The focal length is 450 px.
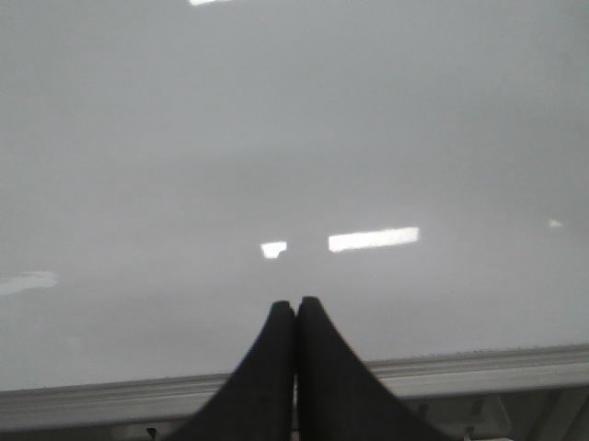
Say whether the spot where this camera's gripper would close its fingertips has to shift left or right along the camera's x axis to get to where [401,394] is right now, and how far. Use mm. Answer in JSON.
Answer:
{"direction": "right", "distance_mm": 52}

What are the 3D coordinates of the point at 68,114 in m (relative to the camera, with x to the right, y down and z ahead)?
(-0.115, -0.048, 0.227)

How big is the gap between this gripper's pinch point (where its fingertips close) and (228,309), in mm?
123

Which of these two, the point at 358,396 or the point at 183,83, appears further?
the point at 183,83

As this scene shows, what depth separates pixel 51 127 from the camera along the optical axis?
22.7 cm

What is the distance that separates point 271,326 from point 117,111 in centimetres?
17.2

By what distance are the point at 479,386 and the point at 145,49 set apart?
240 millimetres

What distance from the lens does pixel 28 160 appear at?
0.744ft

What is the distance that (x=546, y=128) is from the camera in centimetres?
23.1

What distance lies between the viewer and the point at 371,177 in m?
0.23

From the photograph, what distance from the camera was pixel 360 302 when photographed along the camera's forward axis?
235mm

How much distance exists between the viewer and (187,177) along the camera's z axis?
0.754 feet

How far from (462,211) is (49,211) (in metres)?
0.21

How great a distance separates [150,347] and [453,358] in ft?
0.51

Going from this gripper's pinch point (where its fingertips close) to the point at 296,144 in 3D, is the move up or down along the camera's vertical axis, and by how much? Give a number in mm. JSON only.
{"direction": "up", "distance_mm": 66}

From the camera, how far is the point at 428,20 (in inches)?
8.93

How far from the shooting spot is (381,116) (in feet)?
0.75

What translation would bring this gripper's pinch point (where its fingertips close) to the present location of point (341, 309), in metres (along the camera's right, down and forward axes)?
(0.022, 0.019, 0.118)

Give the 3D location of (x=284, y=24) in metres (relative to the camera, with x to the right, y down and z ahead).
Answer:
(-0.007, -0.093, 0.226)

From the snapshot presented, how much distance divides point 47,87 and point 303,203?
140 millimetres

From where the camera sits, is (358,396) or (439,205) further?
(439,205)

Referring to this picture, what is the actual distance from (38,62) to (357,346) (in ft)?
0.71

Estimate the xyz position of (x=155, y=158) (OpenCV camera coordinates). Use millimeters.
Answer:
(-72, -27, 229)

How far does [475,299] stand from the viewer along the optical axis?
23.7 centimetres

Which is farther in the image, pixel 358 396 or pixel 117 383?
pixel 117 383
